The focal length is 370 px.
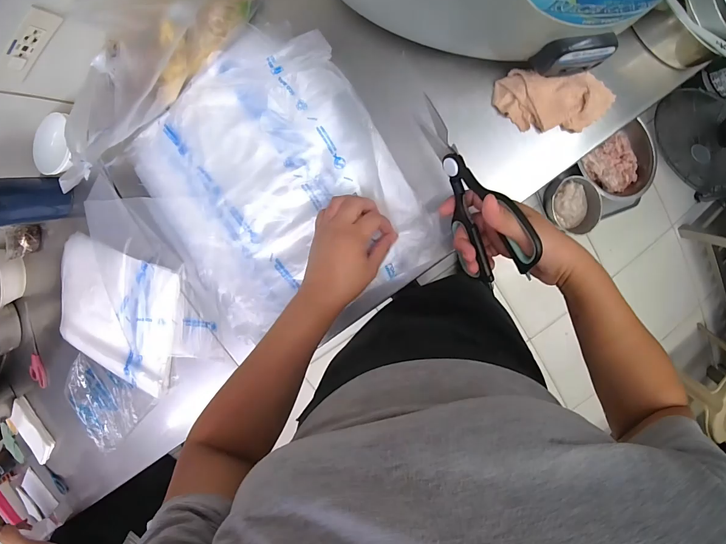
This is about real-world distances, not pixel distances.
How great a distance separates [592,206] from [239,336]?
1.153 metres

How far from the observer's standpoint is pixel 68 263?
0.520 metres

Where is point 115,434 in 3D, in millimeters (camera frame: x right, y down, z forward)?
(-507, 319, 583)

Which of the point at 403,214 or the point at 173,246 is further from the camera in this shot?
the point at 173,246

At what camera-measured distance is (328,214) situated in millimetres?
413

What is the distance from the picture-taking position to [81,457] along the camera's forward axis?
3.212 feet

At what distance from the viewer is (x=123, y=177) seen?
1.617 feet

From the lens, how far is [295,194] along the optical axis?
0.454 metres

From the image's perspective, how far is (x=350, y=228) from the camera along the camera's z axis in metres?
0.389

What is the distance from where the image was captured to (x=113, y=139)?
0.340 m

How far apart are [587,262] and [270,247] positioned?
372 mm

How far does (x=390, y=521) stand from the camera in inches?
5.85

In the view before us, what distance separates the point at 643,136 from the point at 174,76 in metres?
1.364

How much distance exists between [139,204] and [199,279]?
16.5 centimetres

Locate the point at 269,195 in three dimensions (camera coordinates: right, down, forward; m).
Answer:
(-0.118, -0.098, 0.458)

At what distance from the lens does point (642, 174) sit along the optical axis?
3.395 feet

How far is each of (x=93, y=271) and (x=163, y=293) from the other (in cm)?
15.6

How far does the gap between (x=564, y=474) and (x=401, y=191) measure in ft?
1.135

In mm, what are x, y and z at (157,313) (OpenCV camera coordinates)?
(-313, 58, 505)
